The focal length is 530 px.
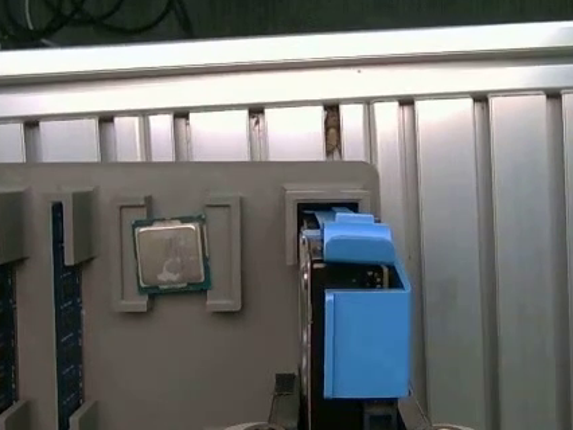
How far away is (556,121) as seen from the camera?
0.908ft

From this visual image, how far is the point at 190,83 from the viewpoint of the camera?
0.283m

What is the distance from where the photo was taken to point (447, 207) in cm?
28.2

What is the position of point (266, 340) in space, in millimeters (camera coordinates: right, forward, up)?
(-10, 283, -66)

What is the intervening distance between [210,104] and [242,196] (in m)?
0.053

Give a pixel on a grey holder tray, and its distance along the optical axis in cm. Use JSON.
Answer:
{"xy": [252, 360], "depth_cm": 28.4}

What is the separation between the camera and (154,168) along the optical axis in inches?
10.96

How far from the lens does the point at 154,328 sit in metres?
0.285

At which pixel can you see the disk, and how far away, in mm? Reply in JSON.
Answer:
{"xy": [362, 320], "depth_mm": 117}

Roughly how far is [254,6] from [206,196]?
92.9 centimetres

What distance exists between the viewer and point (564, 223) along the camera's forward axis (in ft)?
0.918

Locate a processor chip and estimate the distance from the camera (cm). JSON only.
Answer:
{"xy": [171, 255], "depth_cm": 26.9}

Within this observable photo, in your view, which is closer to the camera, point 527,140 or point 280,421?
point 280,421

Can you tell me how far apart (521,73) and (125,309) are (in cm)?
24.0

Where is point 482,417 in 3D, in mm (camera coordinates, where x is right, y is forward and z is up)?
(108, 289, -111)

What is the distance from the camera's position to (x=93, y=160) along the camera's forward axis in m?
0.286

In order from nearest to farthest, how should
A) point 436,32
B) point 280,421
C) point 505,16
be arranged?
point 280,421 < point 436,32 < point 505,16

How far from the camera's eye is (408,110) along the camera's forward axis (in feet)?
0.920

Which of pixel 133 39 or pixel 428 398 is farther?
pixel 133 39

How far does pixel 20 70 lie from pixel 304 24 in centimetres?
89.2
